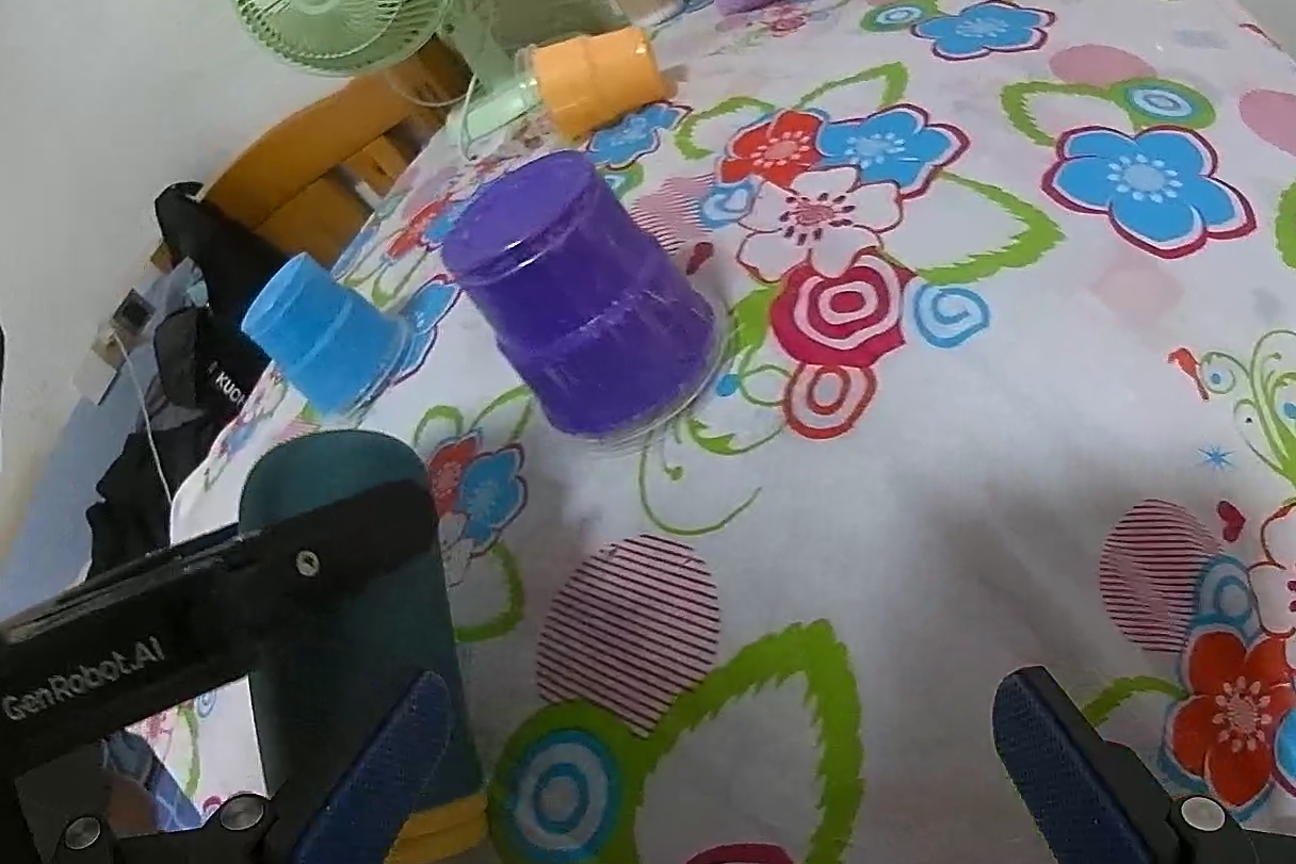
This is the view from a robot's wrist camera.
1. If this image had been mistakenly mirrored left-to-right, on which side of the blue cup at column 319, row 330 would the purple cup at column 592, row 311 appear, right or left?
left
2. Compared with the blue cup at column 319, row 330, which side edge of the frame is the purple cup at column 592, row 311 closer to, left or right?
right
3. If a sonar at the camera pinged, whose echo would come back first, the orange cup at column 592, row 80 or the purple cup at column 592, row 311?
the purple cup
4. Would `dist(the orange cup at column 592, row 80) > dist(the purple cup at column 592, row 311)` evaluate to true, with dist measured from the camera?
yes
